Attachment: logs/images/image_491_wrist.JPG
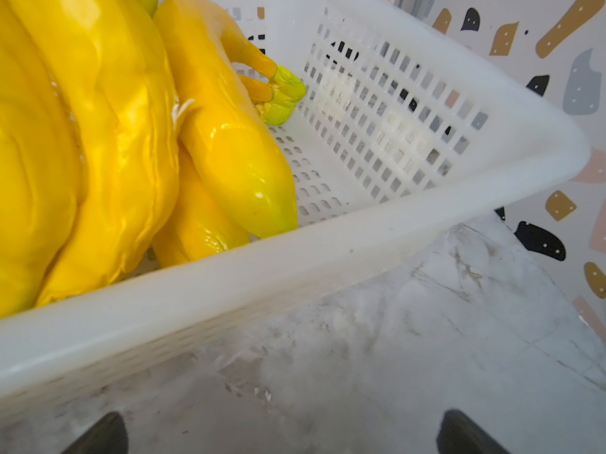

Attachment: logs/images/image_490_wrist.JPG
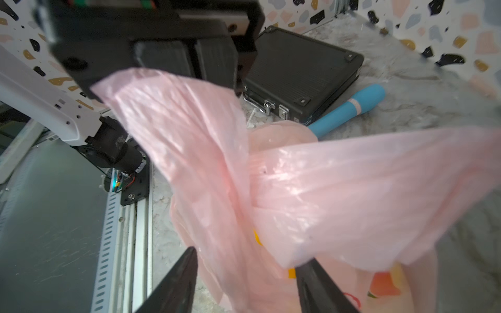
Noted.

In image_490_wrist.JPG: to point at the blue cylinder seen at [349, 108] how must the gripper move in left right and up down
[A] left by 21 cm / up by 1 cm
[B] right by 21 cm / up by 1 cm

B

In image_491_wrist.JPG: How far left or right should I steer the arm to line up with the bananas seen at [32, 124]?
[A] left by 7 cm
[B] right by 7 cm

A

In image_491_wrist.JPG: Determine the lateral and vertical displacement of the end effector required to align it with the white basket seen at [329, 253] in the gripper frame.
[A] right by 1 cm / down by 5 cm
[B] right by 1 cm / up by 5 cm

B

